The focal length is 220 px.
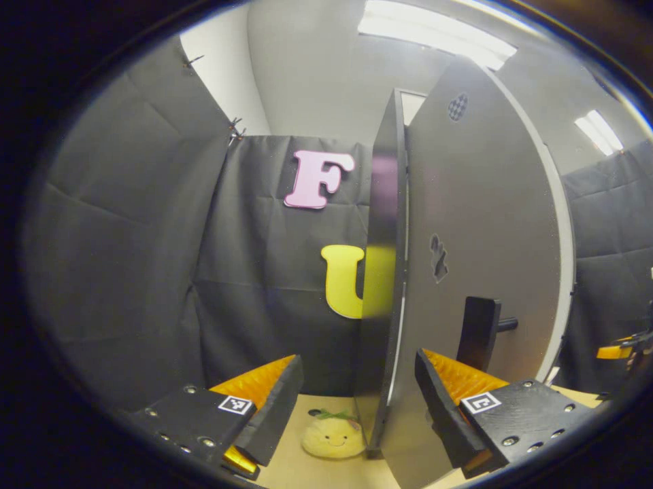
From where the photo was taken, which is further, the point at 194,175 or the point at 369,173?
the point at 369,173

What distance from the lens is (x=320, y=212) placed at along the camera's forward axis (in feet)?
2.94

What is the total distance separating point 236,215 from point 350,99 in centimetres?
180.4

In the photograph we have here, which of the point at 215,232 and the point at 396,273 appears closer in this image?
the point at 396,273

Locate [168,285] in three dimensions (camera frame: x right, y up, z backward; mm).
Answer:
(-550, -154, -589)

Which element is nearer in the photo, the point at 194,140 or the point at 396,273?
the point at 396,273

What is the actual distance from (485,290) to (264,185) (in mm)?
926

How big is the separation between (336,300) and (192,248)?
2.016 ft

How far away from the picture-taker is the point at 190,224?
730mm

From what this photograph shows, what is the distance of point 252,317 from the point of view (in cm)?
76.3

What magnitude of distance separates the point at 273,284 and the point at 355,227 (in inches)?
16.55

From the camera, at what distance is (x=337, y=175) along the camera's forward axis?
94.4 cm

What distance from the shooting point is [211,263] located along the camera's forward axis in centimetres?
78.3

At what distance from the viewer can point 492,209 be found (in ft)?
0.49

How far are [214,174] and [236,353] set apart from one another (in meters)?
0.87

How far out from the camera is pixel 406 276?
0.33 meters

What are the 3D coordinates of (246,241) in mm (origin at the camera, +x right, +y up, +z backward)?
(-322, 14, -831)

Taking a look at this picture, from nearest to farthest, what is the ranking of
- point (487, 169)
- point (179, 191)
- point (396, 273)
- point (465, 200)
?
point (487, 169) → point (465, 200) → point (396, 273) → point (179, 191)

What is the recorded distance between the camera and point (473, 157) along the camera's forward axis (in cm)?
17.4

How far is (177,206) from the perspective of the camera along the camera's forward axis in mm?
647

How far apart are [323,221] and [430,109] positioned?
66.2 cm

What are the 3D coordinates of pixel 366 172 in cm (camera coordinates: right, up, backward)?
(18.1, 39.0, -96.3)

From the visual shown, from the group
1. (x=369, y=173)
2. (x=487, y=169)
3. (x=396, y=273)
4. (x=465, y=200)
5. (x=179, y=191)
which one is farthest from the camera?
(x=369, y=173)
